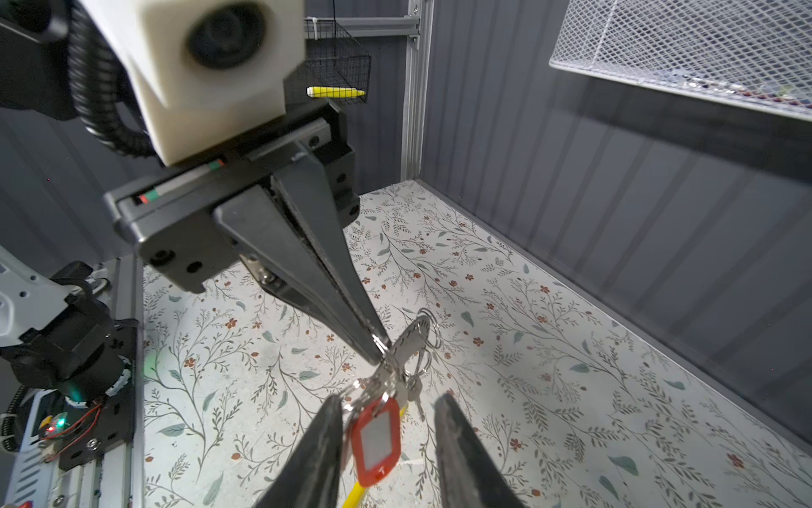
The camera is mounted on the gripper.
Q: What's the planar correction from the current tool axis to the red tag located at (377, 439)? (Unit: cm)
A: left 0.4 cm, down 3.3 cm
